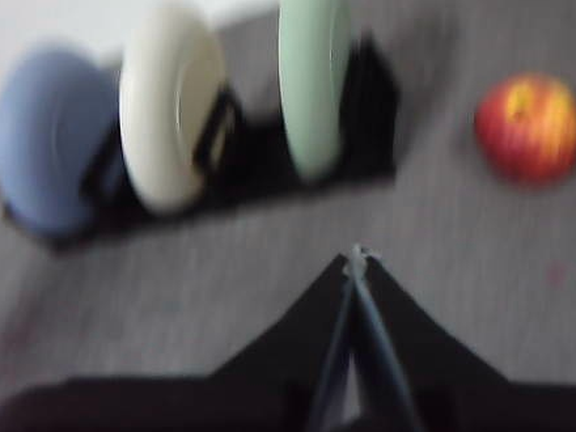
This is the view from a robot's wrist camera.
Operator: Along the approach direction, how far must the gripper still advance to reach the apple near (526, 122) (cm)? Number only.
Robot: 27.5
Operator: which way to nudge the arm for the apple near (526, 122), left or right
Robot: right
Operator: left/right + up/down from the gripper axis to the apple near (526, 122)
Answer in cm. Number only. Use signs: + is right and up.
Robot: 11.1, -5.3
